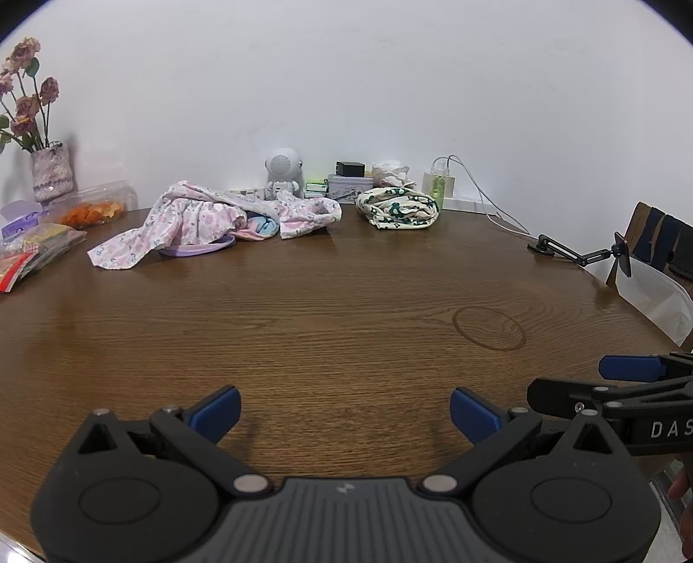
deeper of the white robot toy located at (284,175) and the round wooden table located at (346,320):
the white robot toy
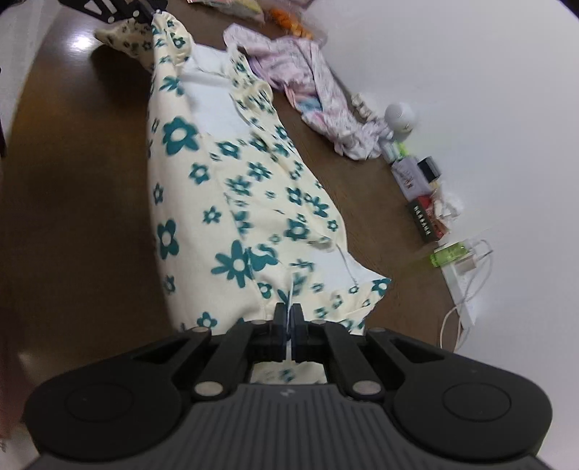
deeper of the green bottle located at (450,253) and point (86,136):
the green bottle located at (450,253)
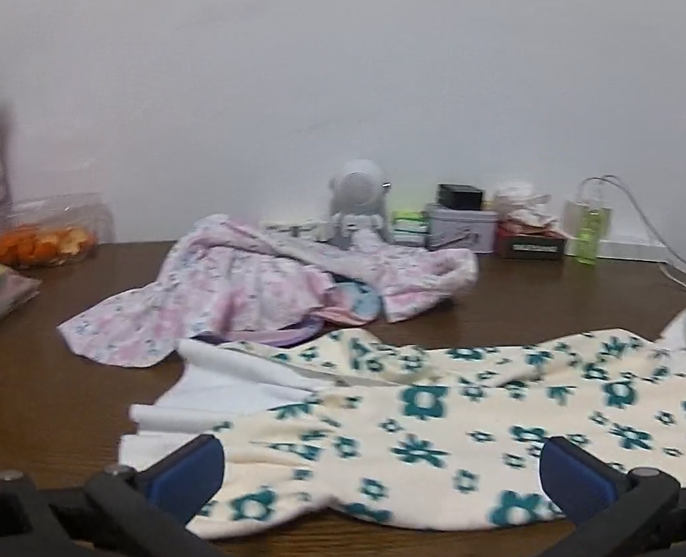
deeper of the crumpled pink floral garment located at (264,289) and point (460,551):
the crumpled pink floral garment located at (264,289)
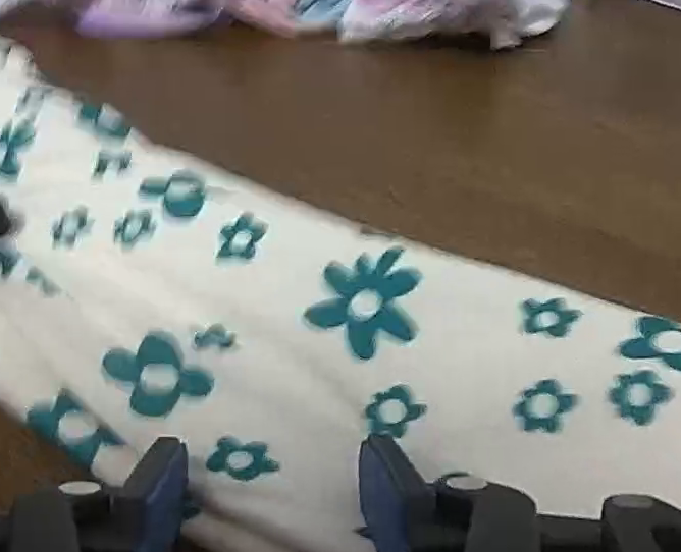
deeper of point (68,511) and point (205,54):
point (205,54)
